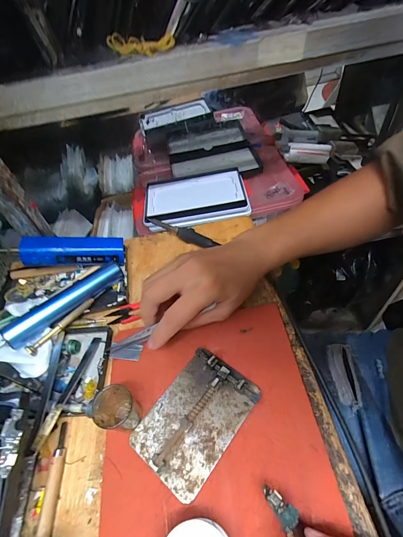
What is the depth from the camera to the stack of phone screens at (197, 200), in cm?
52.5
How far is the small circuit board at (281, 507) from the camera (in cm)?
21.9
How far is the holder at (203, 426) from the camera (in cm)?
28.1
